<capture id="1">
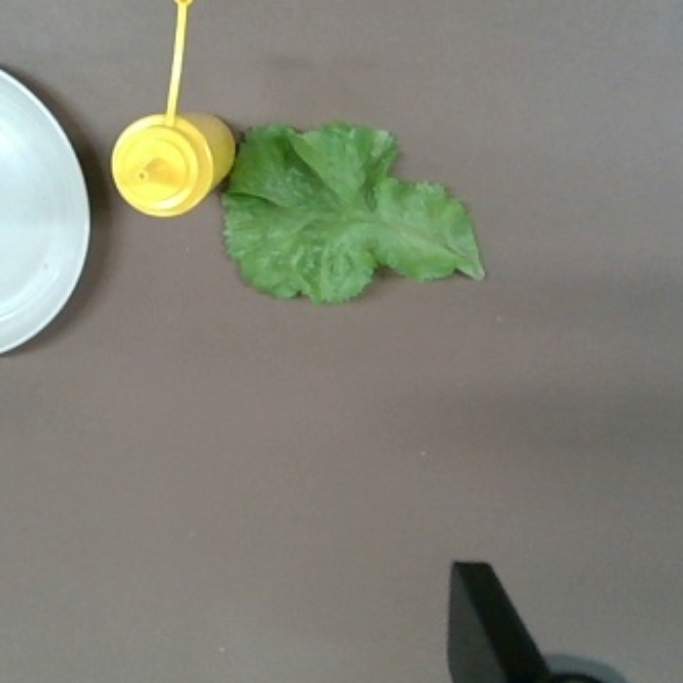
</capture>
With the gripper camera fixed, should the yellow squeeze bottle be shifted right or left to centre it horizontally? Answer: right
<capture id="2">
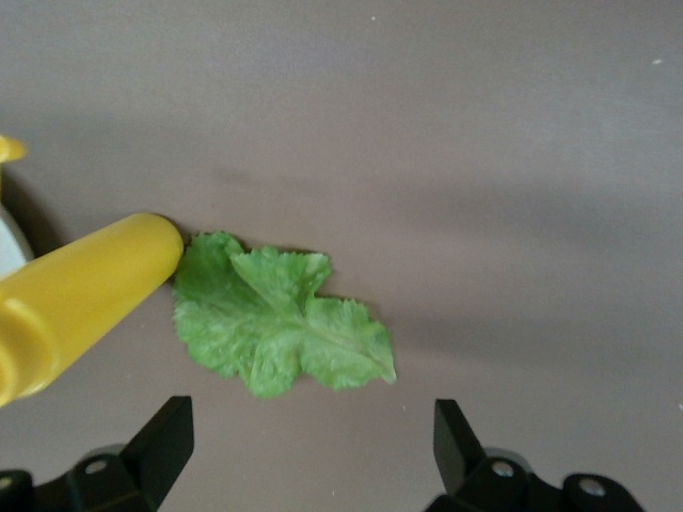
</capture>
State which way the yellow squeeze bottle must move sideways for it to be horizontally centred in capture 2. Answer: right
